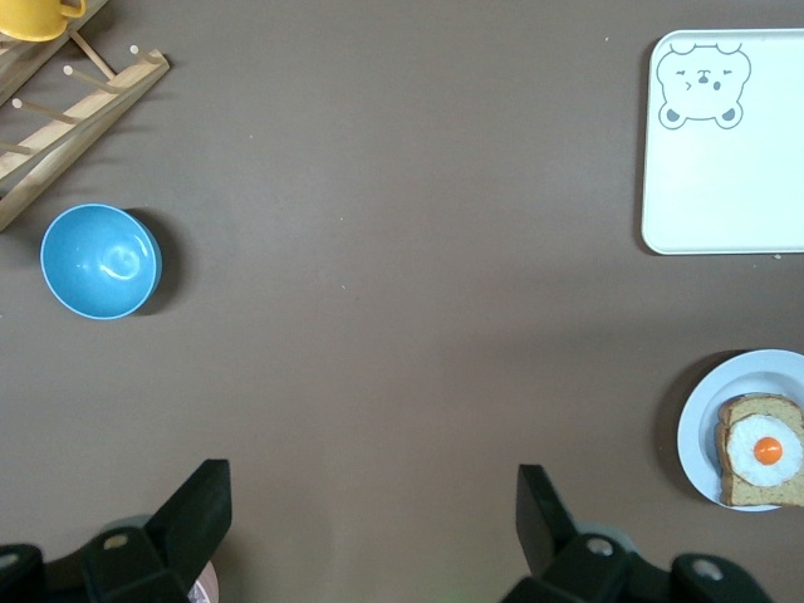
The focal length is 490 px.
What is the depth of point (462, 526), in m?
0.671
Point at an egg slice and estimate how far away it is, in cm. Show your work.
Pixel: (763, 446)
Edge pixels: (747, 418), (780, 483)
Apparent size = √((780 − 747)² + (483 − 418)²) = 73 px
True size ≈ 8.7 cm
Depth = focal length × true size ÷ apparent size = 490 × 8.7 ÷ 73 = 58.4 cm
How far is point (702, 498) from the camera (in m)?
0.671
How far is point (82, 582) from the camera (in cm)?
9.8
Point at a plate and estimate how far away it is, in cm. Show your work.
Pixel: (724, 128)
Edge pixels: (722, 30), (722, 253)
Apparent size = 253 − 30 = 223 px
True size ≈ 26.8 cm
Depth = focal length × true size ÷ apparent size = 490 × 26.8 ÷ 223 = 58.9 cm
